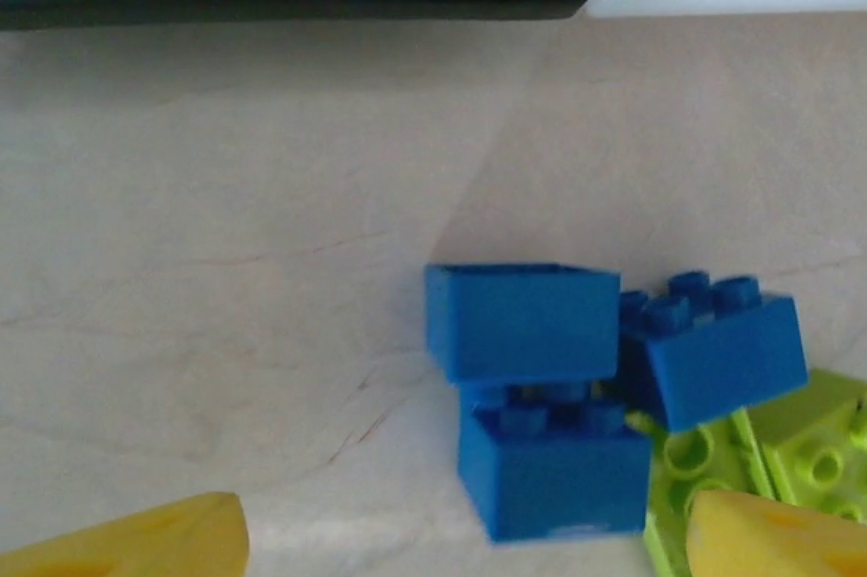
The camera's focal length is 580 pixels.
1. Robot, how far are your fingertips from the small blue brick seen at (x=550, y=470)? Give it in meters. Roughly is fine.
0.02
2. Robot, how far are your fingertips from the blue lego seen at (x=710, y=350)? Give it in meters. Roughly is fine.
0.06
